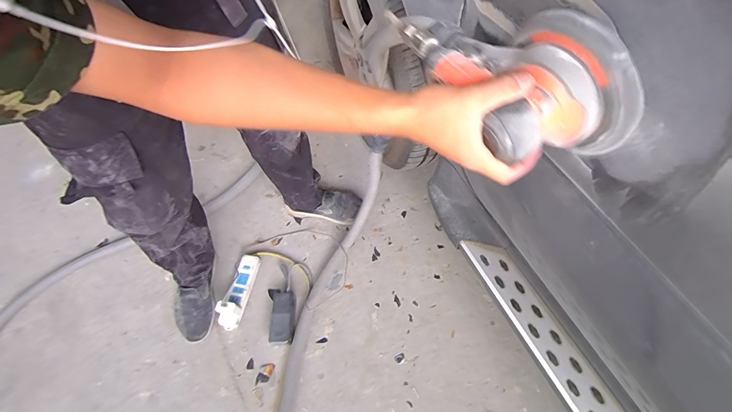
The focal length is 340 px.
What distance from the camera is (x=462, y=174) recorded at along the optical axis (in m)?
0.72

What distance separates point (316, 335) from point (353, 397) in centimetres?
18.0

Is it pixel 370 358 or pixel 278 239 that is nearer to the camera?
pixel 370 358

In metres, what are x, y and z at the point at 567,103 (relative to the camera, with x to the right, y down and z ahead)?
(0.177, -0.090, 0.300)

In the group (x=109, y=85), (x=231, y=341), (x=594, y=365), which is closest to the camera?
(x=109, y=85)

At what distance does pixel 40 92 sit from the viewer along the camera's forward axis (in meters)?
0.25

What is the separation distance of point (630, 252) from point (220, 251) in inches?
40.69

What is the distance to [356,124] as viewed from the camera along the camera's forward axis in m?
0.34

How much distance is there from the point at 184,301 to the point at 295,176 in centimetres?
45.5

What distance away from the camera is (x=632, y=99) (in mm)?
279

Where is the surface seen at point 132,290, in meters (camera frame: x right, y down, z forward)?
(-0.719, 0.260, 1.051)

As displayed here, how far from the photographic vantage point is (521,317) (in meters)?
0.64

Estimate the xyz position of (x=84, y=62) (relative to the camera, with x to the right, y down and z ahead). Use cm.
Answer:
(-20.7, -10.5, 25.0)

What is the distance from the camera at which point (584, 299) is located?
498mm

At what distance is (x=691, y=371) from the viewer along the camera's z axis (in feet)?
1.13

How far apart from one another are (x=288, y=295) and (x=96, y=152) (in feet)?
1.99

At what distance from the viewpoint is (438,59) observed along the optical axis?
1.185ft

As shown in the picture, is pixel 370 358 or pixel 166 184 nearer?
pixel 166 184

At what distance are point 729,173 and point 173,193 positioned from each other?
73.5cm

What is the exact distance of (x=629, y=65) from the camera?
26.7cm

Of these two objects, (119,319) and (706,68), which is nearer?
(706,68)

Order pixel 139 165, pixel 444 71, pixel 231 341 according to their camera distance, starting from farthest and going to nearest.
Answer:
pixel 231 341, pixel 139 165, pixel 444 71

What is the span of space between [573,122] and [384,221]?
78.0cm
